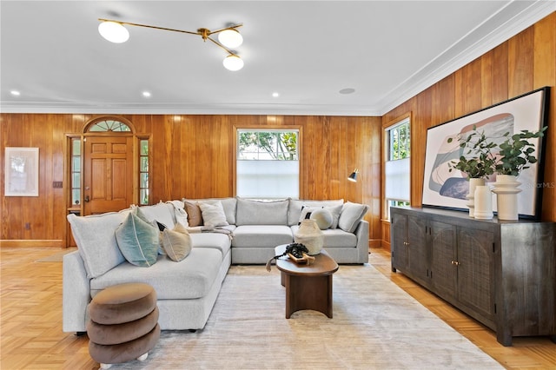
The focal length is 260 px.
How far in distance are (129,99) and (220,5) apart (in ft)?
10.2

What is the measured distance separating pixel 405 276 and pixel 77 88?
5.41 meters

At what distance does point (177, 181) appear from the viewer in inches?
194

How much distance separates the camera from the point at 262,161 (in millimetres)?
5004

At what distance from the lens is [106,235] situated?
6.88ft

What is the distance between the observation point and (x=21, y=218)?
487 cm

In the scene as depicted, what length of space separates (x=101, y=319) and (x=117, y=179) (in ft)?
12.9

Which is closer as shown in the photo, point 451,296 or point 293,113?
point 451,296

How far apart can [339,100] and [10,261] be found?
5.82 meters

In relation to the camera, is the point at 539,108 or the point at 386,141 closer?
the point at 539,108

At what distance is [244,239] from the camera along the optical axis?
12.4ft

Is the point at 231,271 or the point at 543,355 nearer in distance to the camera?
the point at 543,355

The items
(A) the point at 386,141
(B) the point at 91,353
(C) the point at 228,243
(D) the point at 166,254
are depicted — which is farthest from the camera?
(A) the point at 386,141

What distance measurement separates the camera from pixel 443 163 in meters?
3.14

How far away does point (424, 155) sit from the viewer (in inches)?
143

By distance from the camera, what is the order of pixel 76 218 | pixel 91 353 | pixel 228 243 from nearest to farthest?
pixel 91 353 < pixel 76 218 < pixel 228 243

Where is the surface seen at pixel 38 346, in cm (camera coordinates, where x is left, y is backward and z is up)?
(175, -189, -118)

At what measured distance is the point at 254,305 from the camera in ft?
8.21

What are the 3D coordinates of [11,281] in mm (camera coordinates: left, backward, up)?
(3260, -3174, -1186)

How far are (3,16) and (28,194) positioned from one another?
150 inches

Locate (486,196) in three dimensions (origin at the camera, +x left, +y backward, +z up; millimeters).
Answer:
(-1726, -2150, -97)

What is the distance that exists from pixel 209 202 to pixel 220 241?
55.7 inches

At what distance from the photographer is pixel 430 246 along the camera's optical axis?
270 cm
